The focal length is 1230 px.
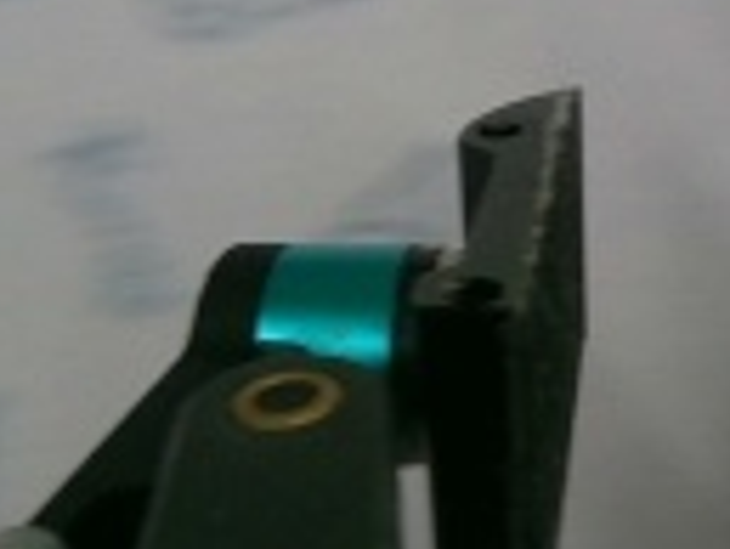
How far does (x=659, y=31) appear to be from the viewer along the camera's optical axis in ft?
0.498

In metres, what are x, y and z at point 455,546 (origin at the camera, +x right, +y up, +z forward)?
(0.006, -0.017, 0.078)

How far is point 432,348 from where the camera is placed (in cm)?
7.5

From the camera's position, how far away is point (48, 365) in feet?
0.501

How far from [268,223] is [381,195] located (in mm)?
14

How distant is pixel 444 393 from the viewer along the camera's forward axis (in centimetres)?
7.5

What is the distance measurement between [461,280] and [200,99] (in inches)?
3.59

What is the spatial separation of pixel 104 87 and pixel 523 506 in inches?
4.08

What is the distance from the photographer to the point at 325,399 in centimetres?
7.2

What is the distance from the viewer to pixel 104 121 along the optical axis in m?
0.162

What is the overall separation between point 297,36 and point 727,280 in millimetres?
63

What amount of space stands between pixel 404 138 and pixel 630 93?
0.029 m

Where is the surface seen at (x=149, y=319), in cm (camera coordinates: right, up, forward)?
(-2.4, -0.5, 15.2)

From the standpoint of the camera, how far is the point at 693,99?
0.485 ft

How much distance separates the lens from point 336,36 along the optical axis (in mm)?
160

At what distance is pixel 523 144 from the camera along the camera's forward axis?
0.303 feet

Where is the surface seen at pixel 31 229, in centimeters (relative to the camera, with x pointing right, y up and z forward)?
(-3.8, 0.6, 15.9)

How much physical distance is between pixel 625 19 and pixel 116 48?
0.065 m
